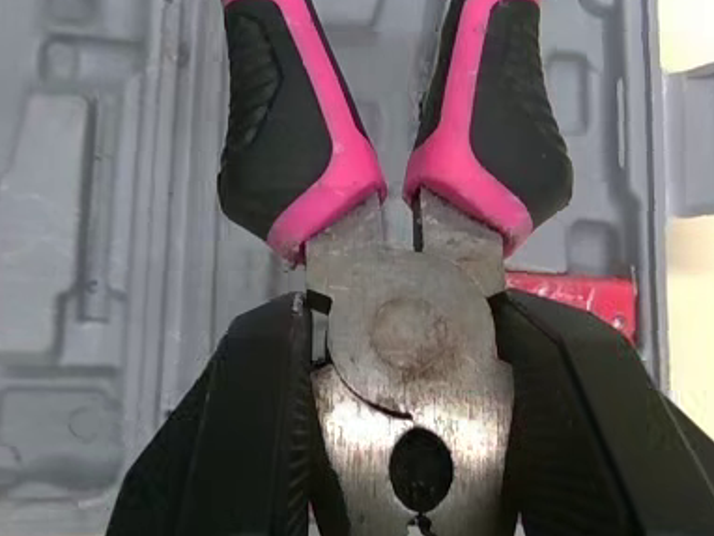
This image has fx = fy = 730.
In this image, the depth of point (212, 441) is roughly 6.5 cm.
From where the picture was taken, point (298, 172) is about 9.6 cm away.
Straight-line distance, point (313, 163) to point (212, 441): 4.3 cm.
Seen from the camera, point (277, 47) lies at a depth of 10.0 cm.
